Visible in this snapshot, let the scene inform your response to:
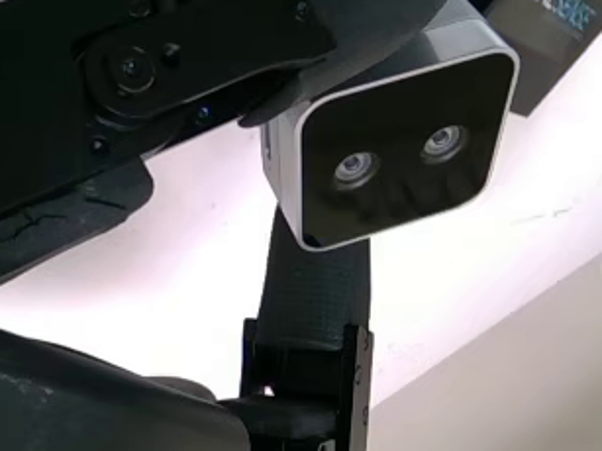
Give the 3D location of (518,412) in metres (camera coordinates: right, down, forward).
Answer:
(0.238, 0.207, 0.893)

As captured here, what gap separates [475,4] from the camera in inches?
9.59

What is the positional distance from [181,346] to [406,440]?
0.503m

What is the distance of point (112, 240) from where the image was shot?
0.259m

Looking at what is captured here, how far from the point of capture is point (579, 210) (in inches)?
24.12

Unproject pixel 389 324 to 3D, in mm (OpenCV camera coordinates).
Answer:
(58, 67, 538)

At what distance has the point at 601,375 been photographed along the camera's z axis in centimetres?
93.4

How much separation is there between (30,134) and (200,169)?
0.616 feet

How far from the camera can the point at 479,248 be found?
21.05 inches

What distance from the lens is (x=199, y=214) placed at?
0.283 meters

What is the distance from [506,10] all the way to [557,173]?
28.6 centimetres

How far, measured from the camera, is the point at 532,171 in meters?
0.484

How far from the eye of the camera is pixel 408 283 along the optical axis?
1.630ft

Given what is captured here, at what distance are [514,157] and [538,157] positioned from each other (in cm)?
3.0

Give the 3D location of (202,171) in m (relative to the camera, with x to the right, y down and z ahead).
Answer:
(-0.035, -0.019, 0.267)

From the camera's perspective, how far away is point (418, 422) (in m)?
0.794
